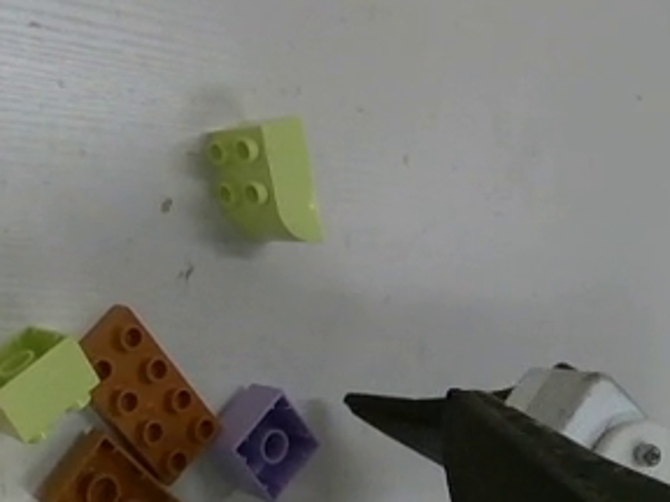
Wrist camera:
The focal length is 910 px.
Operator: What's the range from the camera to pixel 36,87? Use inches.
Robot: 11.7 in
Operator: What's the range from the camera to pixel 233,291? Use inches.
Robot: 14.0 in
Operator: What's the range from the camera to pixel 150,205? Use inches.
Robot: 12.9 in
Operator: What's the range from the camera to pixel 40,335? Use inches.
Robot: 11.3 in
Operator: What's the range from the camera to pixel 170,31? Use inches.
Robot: 13.1 in
